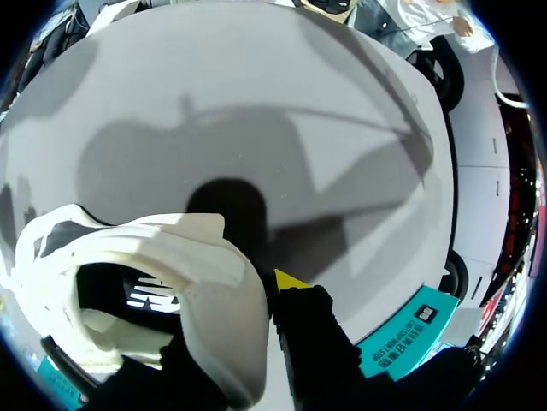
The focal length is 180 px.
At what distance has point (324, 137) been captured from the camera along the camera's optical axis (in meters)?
0.18

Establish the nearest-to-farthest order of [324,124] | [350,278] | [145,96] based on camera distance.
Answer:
[145,96], [324,124], [350,278]

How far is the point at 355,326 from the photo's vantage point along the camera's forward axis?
0.23m

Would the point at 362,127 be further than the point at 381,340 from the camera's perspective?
No

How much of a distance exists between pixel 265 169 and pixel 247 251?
3.06 inches

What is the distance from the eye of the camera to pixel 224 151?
0.495 feet

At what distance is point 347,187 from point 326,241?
0.07m

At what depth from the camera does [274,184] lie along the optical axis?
6.60 inches

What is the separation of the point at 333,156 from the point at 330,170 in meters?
0.02

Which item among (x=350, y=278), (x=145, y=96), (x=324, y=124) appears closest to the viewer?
(x=145, y=96)

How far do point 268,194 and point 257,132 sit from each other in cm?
5.9

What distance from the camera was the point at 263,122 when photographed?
0.522ft

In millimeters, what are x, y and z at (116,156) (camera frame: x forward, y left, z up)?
(119, 138, 44)

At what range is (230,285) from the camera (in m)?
0.07

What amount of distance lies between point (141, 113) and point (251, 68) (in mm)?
119

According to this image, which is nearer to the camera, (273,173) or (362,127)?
(273,173)

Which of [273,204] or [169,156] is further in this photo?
[273,204]

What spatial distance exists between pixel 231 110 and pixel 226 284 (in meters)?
0.15

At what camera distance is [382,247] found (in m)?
0.23

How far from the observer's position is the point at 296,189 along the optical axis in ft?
0.57

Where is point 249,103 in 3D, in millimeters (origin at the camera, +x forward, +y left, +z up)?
(153, 17, 97)

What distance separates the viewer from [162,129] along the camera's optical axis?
131 millimetres

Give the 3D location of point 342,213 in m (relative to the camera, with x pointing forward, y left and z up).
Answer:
(0.196, -0.086, -0.010)
